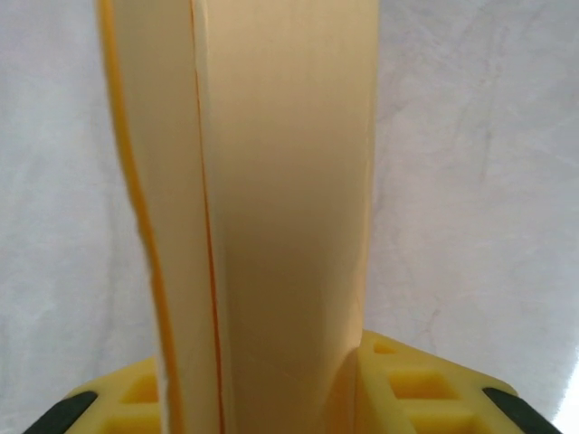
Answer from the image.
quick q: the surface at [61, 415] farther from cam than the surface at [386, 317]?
no

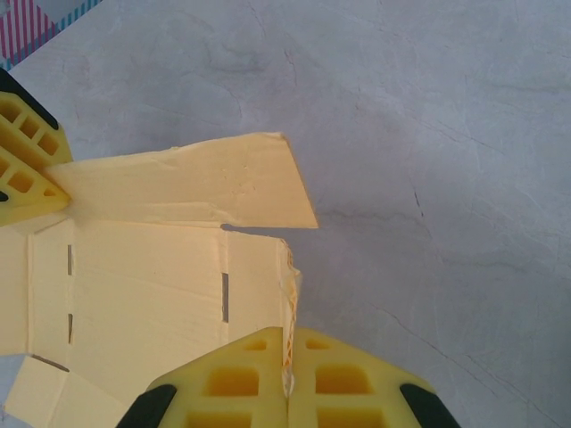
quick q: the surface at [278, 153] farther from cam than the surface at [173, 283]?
no

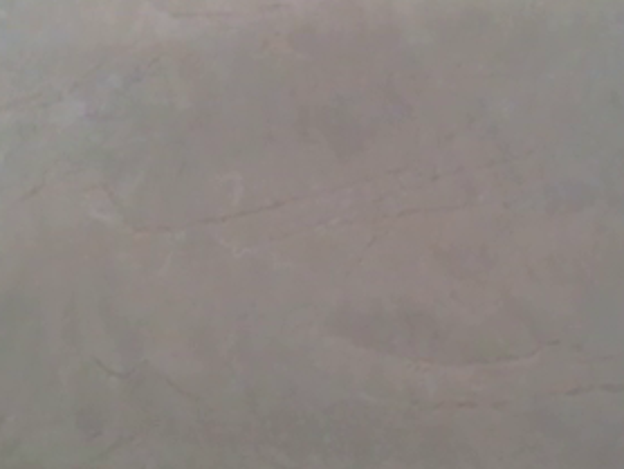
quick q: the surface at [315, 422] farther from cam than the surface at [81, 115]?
no

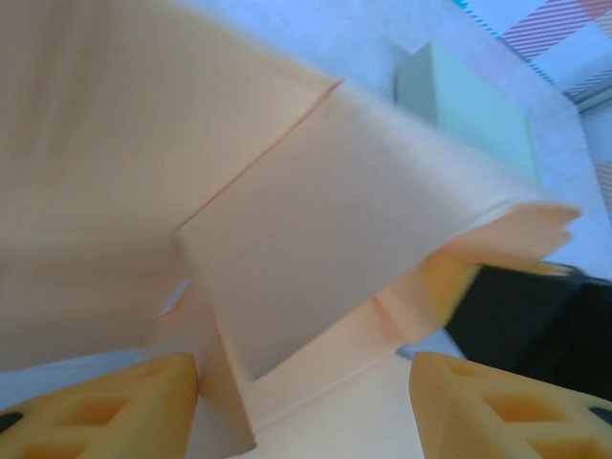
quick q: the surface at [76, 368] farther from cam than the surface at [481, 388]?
yes

